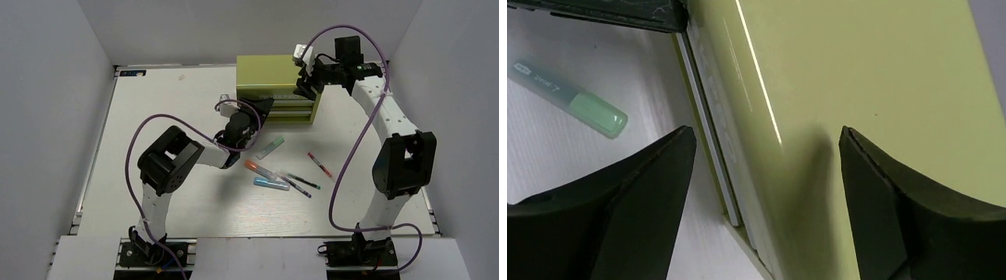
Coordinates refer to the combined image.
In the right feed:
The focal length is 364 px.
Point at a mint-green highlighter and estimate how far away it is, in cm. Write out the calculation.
Position in the image: (560, 91)
Endpoints: (550, 101), (565, 78)
Apparent size = √((565 − 550)² + (101 − 78)²) = 27 px
Physical size ≈ 2.3 cm
Depth = focal length × physical size / apparent size = 364 × 2.3 / 27 = 31.0 cm
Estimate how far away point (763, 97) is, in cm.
15.8
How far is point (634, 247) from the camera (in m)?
0.091
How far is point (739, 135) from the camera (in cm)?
16.2
